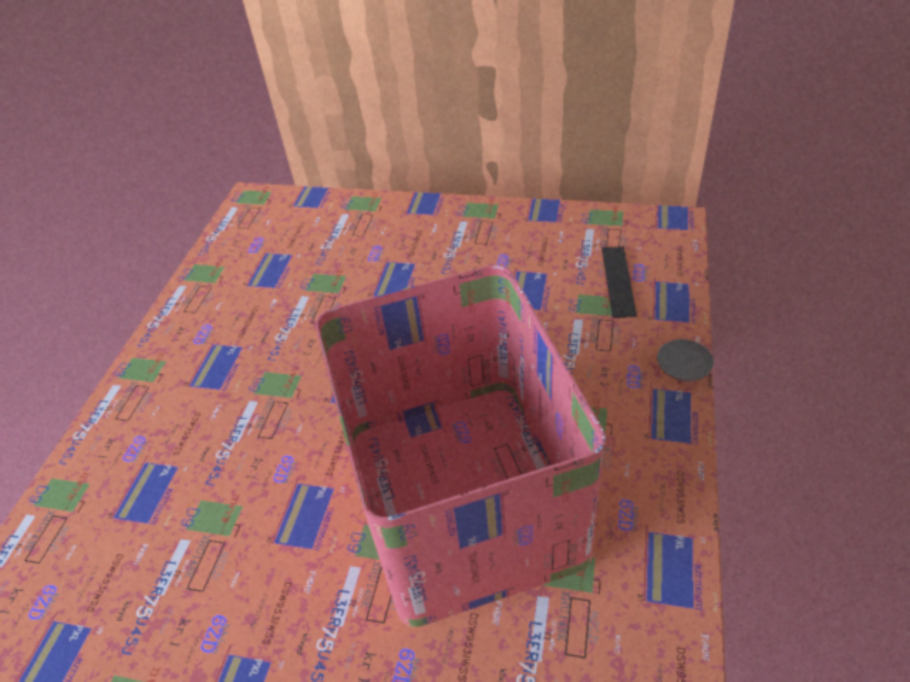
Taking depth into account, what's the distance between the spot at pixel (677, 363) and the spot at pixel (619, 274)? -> approximately 158 millimeters
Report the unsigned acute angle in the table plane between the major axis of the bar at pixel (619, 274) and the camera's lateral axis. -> approximately 88°
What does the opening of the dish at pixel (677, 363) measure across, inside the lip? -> approximately 58 millimeters
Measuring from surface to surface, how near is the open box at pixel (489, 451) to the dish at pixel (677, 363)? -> approximately 163 millimeters
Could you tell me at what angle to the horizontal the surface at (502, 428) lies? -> approximately 0°
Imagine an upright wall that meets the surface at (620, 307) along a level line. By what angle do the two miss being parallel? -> approximately 89°
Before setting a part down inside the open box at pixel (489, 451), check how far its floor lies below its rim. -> approximately 184 millimeters
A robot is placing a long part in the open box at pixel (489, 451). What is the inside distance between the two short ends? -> approximately 226 millimeters
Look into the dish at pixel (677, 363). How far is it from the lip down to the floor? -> approximately 8 millimeters
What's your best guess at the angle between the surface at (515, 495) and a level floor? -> approximately 90°
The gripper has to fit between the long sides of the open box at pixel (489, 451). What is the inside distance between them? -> approximately 183 millimeters
